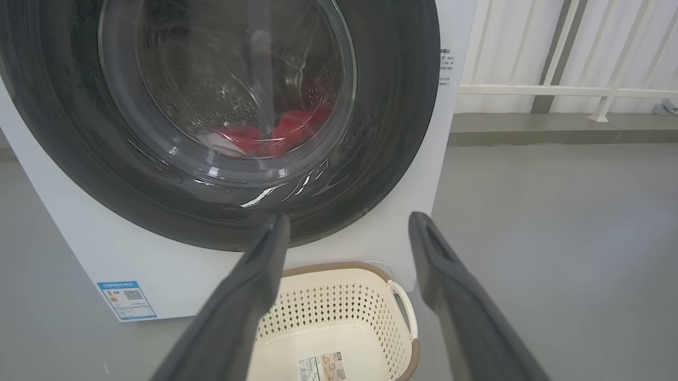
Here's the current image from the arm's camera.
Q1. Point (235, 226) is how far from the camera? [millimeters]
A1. 436 millimeters

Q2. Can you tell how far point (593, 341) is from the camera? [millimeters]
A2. 546 millimeters

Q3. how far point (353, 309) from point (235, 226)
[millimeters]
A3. 283 millimeters

